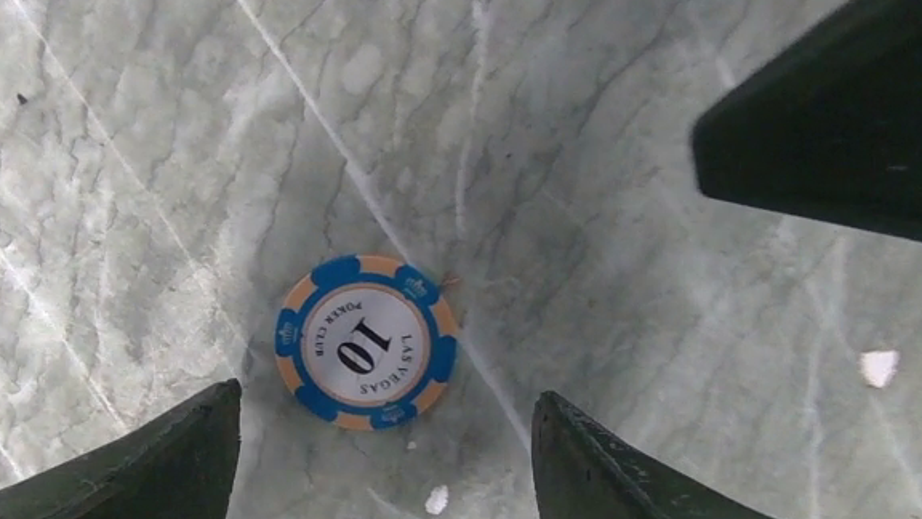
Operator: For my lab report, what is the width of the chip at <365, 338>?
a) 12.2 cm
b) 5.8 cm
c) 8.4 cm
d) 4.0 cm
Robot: d
